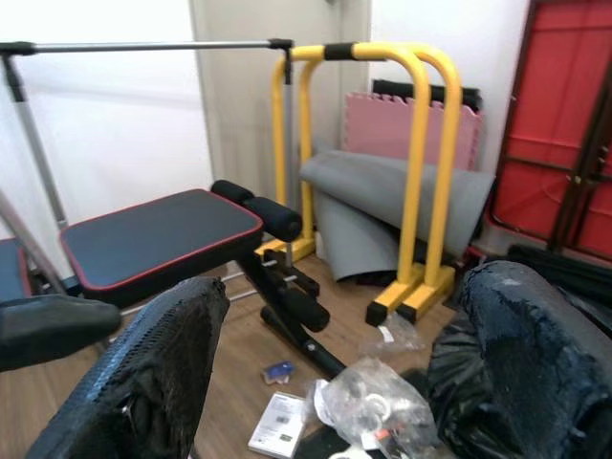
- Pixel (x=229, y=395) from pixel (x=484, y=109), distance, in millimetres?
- 1141 mm.
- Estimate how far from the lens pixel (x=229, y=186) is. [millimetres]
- 850 mm.
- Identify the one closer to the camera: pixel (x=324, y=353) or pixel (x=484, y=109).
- Pixel (x=324, y=353).
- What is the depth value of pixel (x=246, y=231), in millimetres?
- 671 mm.
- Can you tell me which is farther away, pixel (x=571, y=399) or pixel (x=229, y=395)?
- Pixel (x=229, y=395).
